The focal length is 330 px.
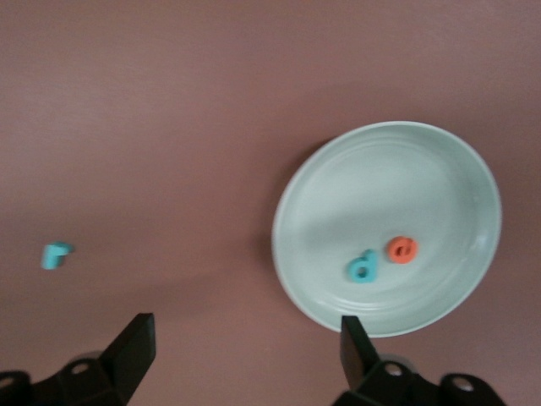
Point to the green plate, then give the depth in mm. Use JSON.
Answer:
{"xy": [422, 169], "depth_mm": 288}

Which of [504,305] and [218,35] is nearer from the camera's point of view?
[218,35]

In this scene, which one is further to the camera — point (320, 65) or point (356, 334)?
point (320, 65)

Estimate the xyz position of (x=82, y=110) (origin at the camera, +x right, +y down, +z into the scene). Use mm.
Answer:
(-156, -77, 266)

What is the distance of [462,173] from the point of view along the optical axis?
28.1cm

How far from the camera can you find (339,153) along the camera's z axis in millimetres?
277

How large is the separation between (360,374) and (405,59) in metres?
0.247

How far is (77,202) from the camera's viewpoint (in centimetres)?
28.6

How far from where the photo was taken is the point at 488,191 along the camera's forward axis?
0.904 ft

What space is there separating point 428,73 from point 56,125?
1.026 feet

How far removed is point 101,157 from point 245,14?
16.7 cm

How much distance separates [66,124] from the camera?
269mm

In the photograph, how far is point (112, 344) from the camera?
121mm

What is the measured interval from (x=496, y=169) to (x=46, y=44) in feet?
1.288

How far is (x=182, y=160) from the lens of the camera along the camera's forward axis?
280 millimetres

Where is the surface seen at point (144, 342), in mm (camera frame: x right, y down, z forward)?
(-55, 59, 139)

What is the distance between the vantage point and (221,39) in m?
0.257

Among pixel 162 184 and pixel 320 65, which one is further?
pixel 162 184
